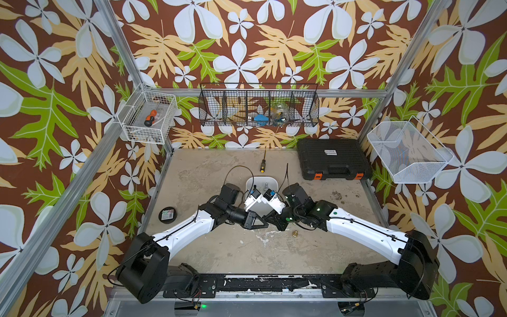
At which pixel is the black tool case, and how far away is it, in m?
(324, 159), 1.111 m
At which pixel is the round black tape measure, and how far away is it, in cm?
(167, 215), 93.0 cm
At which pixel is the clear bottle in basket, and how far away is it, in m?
(282, 108), 0.935 m
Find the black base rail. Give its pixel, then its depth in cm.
(330, 285), 75.9 cm
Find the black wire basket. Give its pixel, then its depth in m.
(229, 104), 0.997 m
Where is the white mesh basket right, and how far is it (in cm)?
(411, 154), 82.0 cm
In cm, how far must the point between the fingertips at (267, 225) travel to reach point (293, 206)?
16.3
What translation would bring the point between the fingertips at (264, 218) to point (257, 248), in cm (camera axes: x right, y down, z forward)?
-2.7, 14.9, 7.6
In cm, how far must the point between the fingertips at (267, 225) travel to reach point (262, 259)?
19.0
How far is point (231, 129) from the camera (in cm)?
115.7
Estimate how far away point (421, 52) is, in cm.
78.5
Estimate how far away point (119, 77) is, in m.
0.811
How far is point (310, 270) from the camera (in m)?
0.803
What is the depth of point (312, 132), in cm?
118.5
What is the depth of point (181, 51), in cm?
82.1
